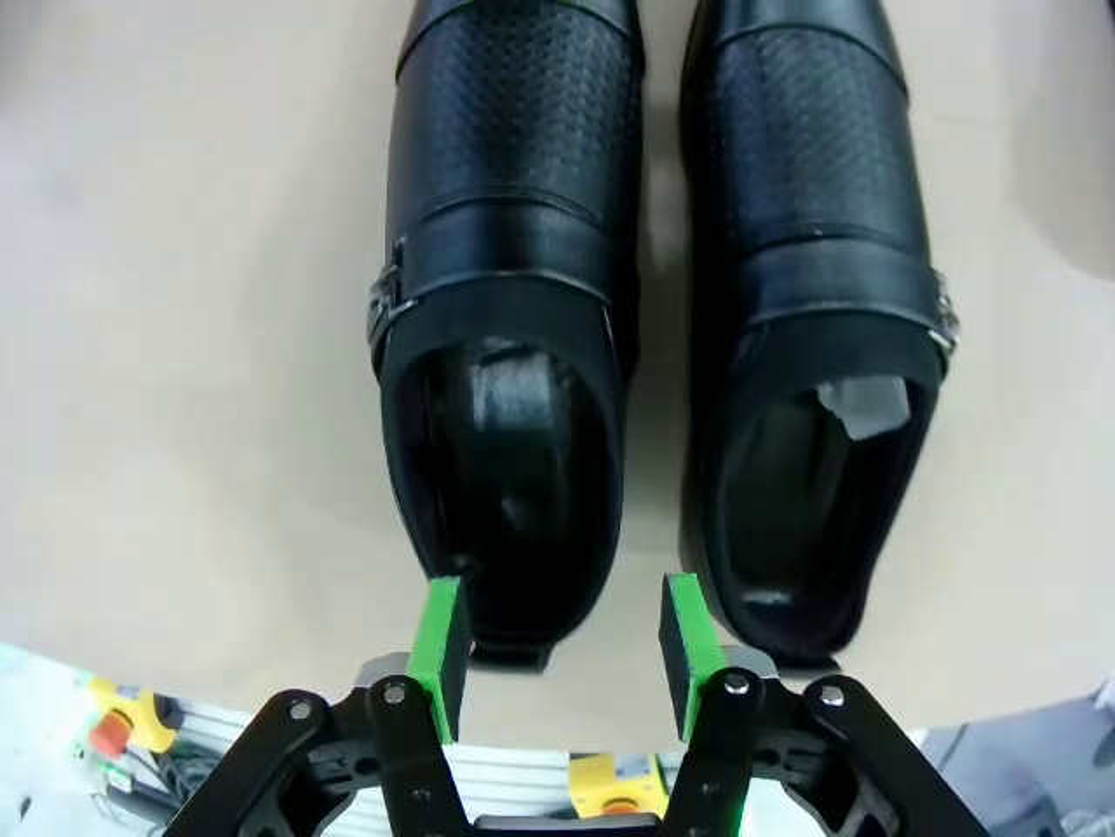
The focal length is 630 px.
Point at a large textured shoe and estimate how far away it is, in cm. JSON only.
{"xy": [506, 321], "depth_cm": 14.7}
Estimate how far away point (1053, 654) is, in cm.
30.5
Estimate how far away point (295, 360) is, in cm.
25.2
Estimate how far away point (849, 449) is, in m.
0.203
